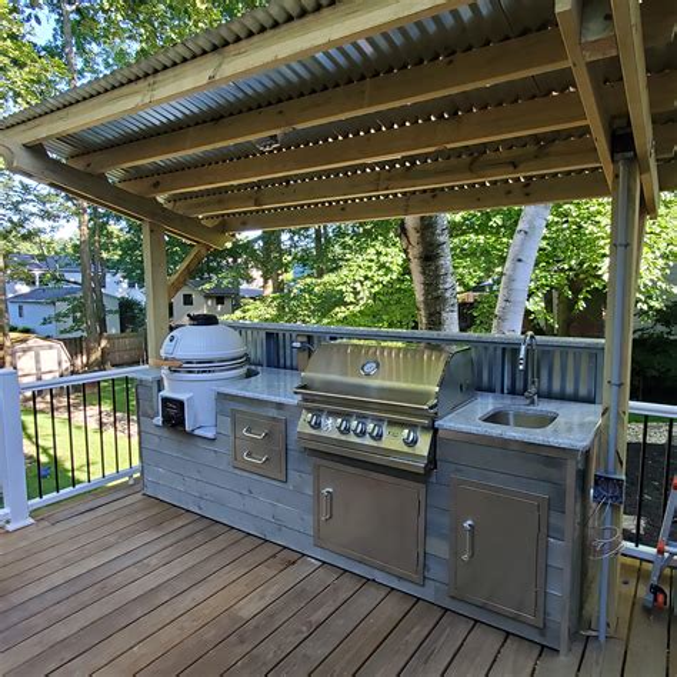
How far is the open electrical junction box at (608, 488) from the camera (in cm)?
202.0
